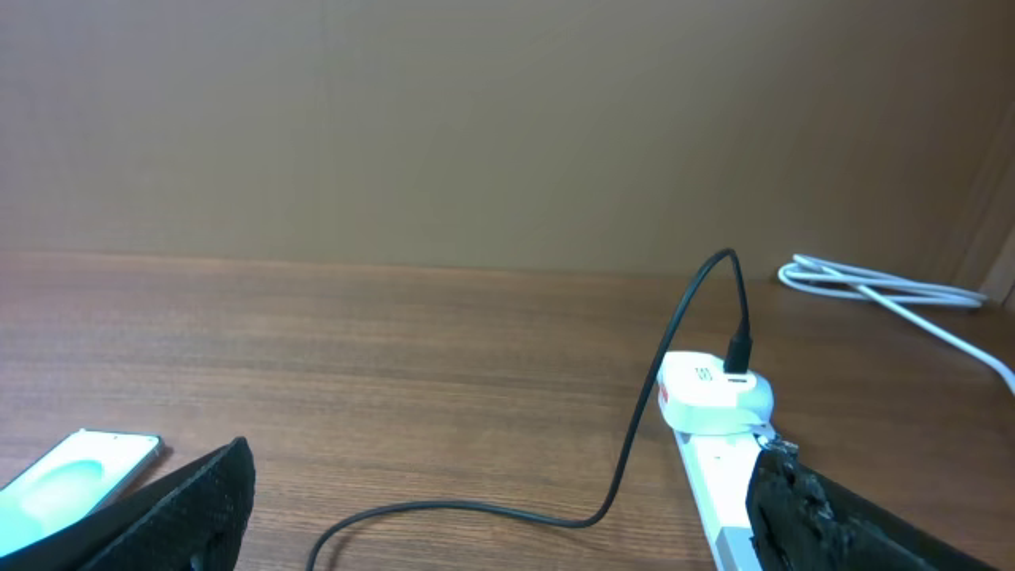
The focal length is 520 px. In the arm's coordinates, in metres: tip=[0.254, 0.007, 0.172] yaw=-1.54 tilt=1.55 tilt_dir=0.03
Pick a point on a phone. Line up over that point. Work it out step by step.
Phone: pixel (86, 470)
Going straight down, the gripper lands: below the image
Error right in the image ~ -0.261 m
Error up in the image ~ 0.167 m
Image right, in the arm's axes = (cos(yaw), sin(yaw)) = (cos(-1.54), sin(-1.54)) = (0.031, -1.000)
Image up, in the arm's axes = (-sin(yaw), cos(yaw)) = (1.000, 0.031)
Move = error right * image right + error up * image up = -0.261 * (0.031, -1.000) + 0.167 * (1.000, 0.031) = (0.159, 0.266) m
New position = tip + move = (0.254, 0.007) + (0.159, 0.266) = (0.413, 0.273) m
Distance to move = sqrt(0.159**2 + 0.266**2) = 0.310 m
Lined up before the move (within 0.02 m)? 0.310 >= 0.02, so no
